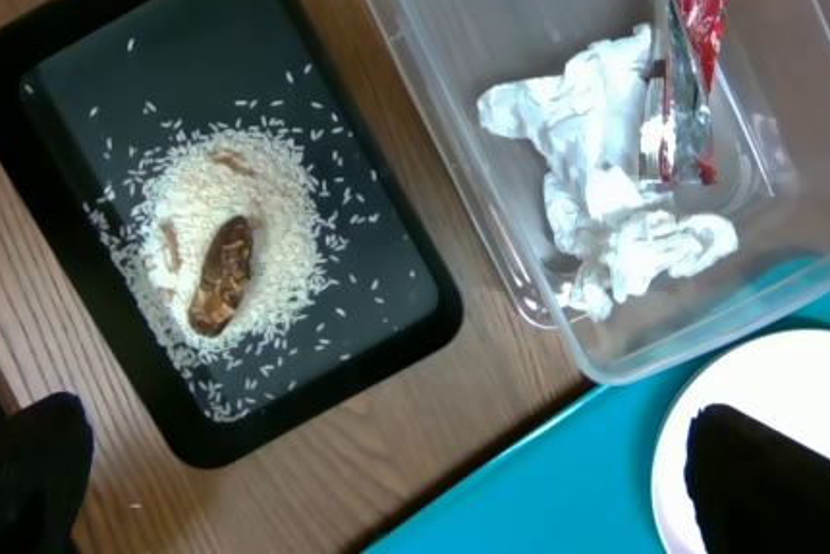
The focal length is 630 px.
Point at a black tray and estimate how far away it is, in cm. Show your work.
Pixel: (6, 74)
Edge pixels: (66, 275), (357, 112)
Span in the image = sqrt((357 - 66)^2 + (275 - 112)^2) = 334 px
True span ≈ 19.3 cm
Depth = focal length * true span / span in the image = 630 * 19.3 / 334 = 36.4 cm
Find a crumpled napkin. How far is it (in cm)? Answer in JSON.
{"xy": [603, 188], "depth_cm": 33.7}
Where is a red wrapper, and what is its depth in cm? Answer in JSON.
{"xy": [697, 35], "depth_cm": 33.5}
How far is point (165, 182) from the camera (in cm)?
37.3
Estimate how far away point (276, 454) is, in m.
0.394
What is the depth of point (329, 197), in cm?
38.1
